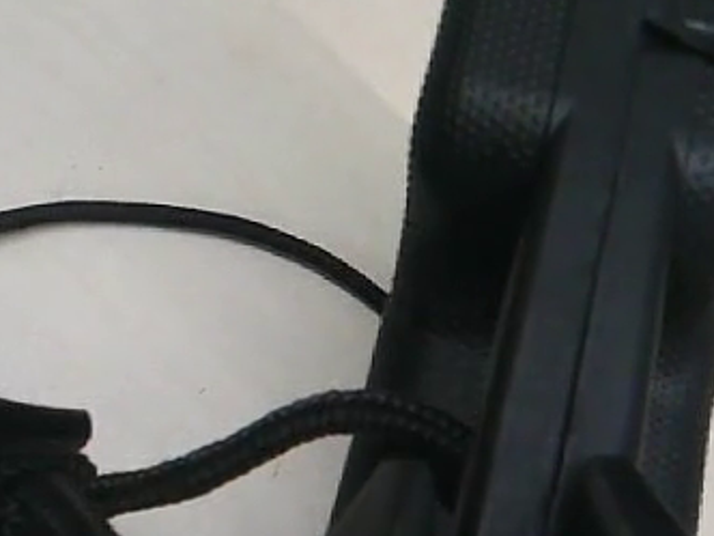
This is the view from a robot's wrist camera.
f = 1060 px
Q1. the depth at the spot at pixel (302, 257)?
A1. 320 millimeters

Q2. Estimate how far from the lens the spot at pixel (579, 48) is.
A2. 127 millimeters

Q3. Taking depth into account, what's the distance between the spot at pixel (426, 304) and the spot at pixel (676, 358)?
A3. 36 millimeters

